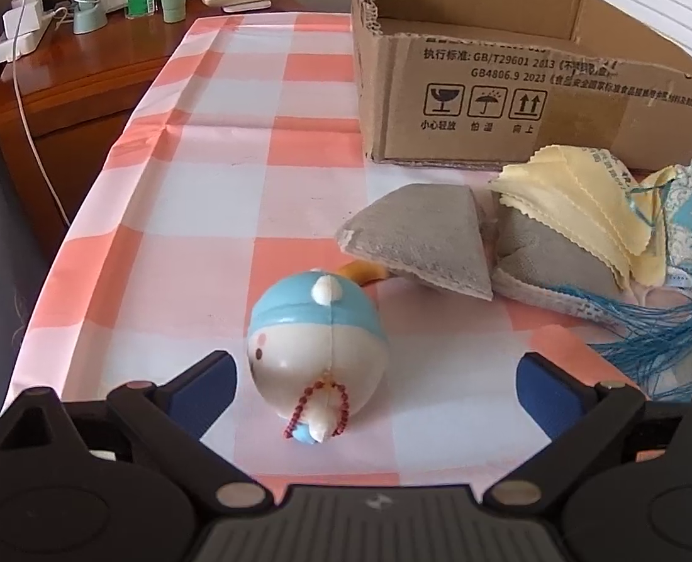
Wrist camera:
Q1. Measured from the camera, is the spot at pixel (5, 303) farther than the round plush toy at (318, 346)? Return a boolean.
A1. true

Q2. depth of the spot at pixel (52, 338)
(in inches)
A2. 6.6 inches, roughly.

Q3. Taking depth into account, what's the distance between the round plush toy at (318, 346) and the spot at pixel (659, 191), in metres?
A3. Roughly 0.203 metres in a straight line.

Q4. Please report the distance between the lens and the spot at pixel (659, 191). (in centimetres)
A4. Close to 20.9 centimetres.

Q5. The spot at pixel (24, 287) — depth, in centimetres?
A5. The spot at pixel (24, 287) sits about 49.4 centimetres away.

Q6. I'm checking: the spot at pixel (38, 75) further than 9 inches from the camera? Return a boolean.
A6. true

